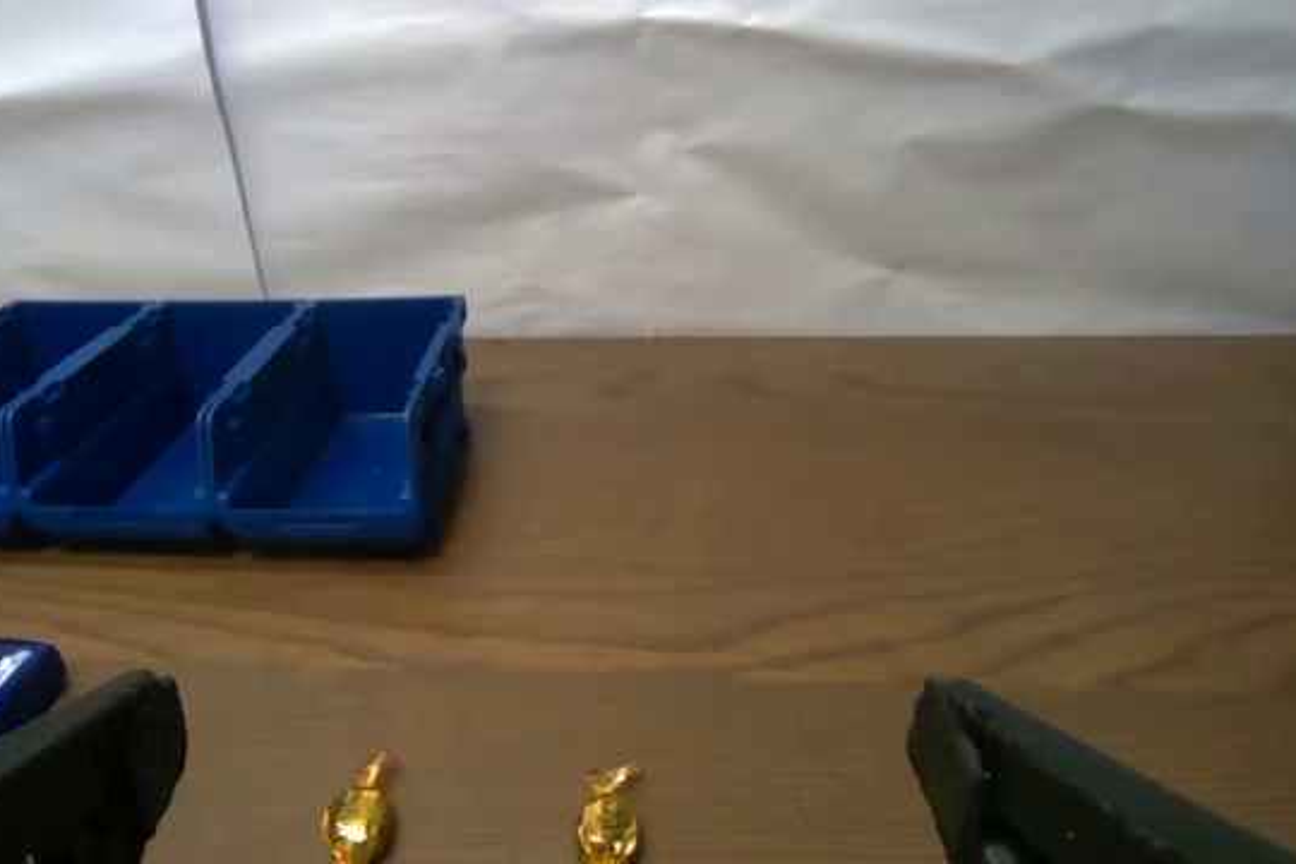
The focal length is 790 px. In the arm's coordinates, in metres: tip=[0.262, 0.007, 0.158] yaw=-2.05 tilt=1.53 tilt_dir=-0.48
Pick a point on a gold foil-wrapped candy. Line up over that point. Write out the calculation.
Gold foil-wrapped candy: pixel (610, 817)
Going straight down, the gripper lands: below the picture
Gap right in the picture ≈ 0.010 m
Gap up in the picture ≈ 0.092 m
Picture right, in the arm's axes = (cos(yaw), sin(yaw)) = (cos(-2.05), sin(-2.05)) = (-0.461, -0.887)
Picture up, in the arm's axes = (-sin(yaw), cos(yaw)) = (0.887, -0.461)
Move = gap right · picture right + gap up · picture up = 0.010 · (-0.461, -0.887) + 0.092 · (0.887, -0.461) = (0.077, -0.051) m
Target = tip + move = (0.262, 0.007) + (0.077, -0.051) = (0.339, -0.044) m
Length of the move = √(0.077² + (-0.051)²) = 0.092 m
Lined up already (within 0.02 m)? 0.092 ≥ 0.02, so no
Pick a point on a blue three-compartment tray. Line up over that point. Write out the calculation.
Blue three-compartment tray: pixel (253, 423)
Going straight down, the gripper lands: below the picture
Gap right in the picture ≈ -0.161 m
Gap up in the picture ≈ 0.268 m
Picture right, in the arm's axes = (cos(yaw), sin(yaw)) = (cos(-2.05), sin(-2.05)) = (-0.461, -0.887)
Picture up, in the arm's axes = (-sin(yaw), cos(yaw)) = (0.887, -0.461)
Move = gap right · picture right + gap up · picture up = -0.161 · (-0.461, -0.887) + 0.268 · (0.887, -0.461) = (0.312, 0.019) m
Target = tip + move = (0.262, 0.007) + (0.312, 0.019) = (0.574, 0.026) m
Length of the move = √(0.312² + 0.019²) = 0.313 m
Lined up already (within 0.02 m)? 0.313 ≥ 0.02, so no
